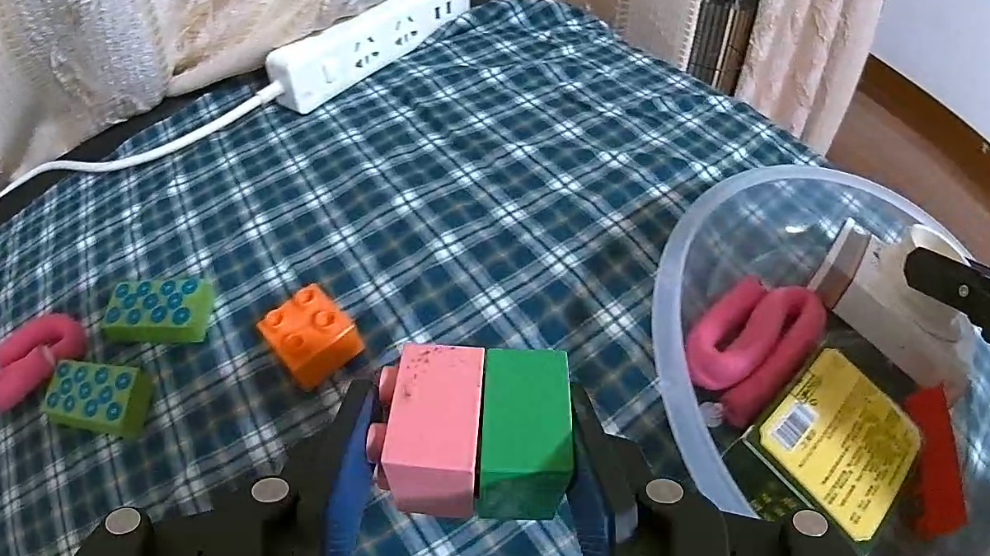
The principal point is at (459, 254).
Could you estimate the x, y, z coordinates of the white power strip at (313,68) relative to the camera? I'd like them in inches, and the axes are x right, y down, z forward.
(-4.1, -5.2, 12.5)
